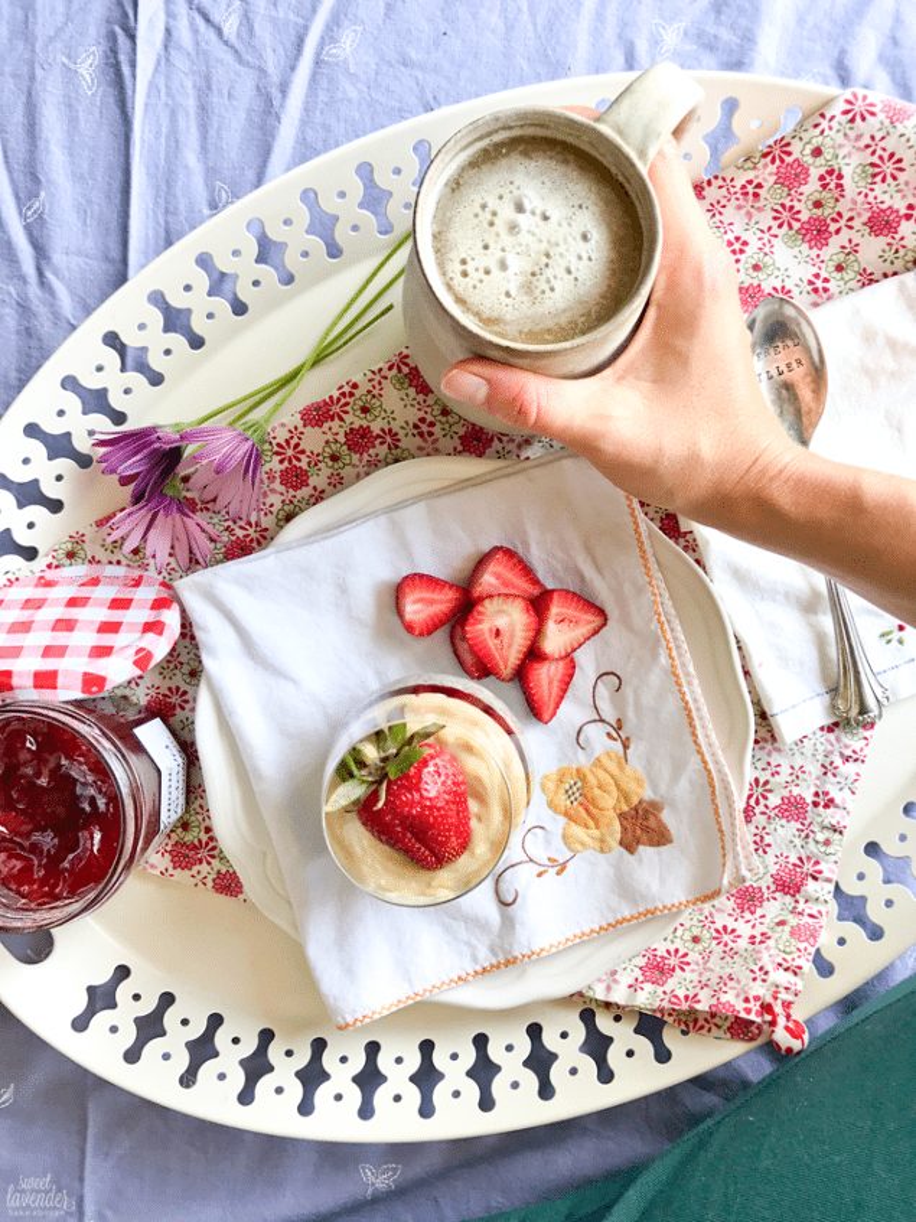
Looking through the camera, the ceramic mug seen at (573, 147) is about 52.6 cm away.
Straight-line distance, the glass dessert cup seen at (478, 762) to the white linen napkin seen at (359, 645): 6.5 cm.
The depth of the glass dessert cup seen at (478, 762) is 58.5 cm.
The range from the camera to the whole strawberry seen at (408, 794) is 57.3 cm.
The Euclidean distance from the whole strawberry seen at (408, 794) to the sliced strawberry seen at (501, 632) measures 7.0 cm.
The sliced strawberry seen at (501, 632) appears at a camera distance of 60.4 cm.
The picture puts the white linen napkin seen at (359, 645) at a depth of 61.4 cm.
